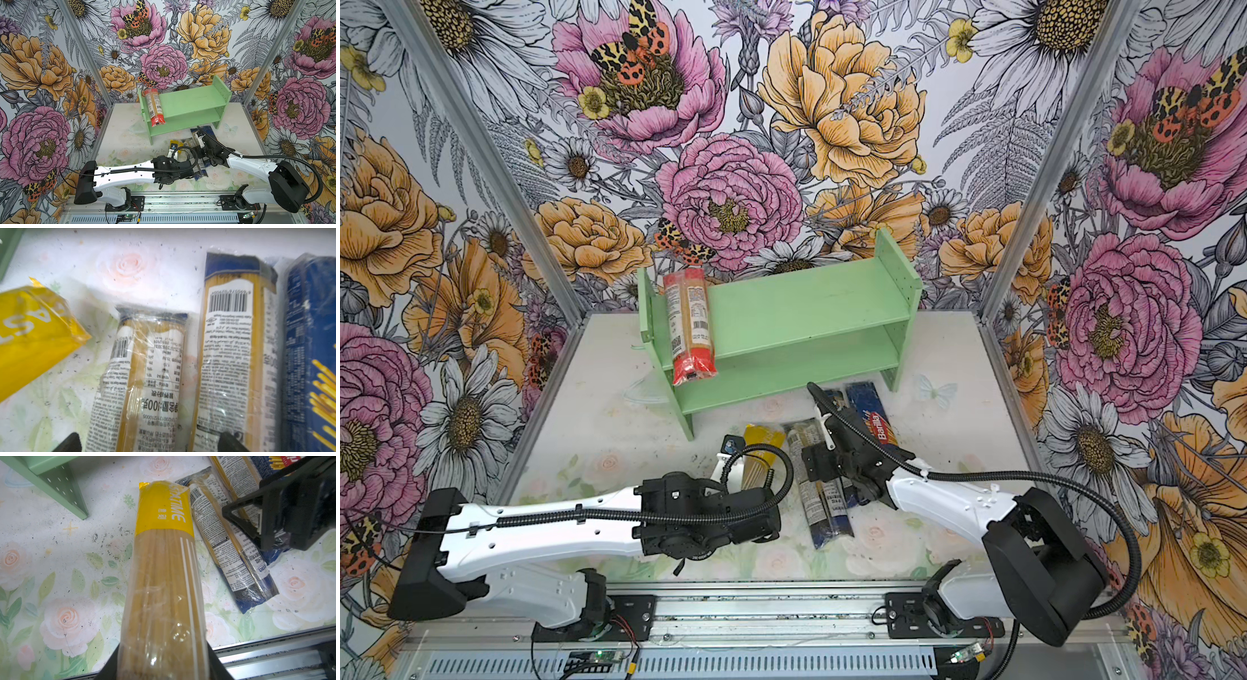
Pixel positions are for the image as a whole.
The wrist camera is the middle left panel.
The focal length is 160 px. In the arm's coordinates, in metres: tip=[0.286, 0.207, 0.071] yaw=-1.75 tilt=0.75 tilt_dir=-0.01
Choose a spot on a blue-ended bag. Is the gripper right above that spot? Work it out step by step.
Blue-ended bag: at (148, 372)
Spot straight below the gripper: (155, 429)
Error right in the image ≈ -0.006 m
Error up in the image ≈ 0.043 m
Image right, in the arm's axes = (cos(yaw), sin(yaw)) = (cos(-1.75), sin(-1.75)) = (-0.178, -0.984)
Image up, in the arm's axes = (-sin(yaw), cos(yaw)) = (0.984, -0.178)
Move = error right × image right + error up × image up = -0.006 × (-0.178, -0.984) + 0.043 × (0.984, -0.178) = (0.043, -0.002) m
Target = tip + move = (0.286, 0.207) + (0.043, -0.002) = (0.329, 0.205) m
Length of the move = √(0.043² + (-0.002)²) = 0.043 m
Lined up (within 0.02 m)? 0.043 ≥ 0.02, so no
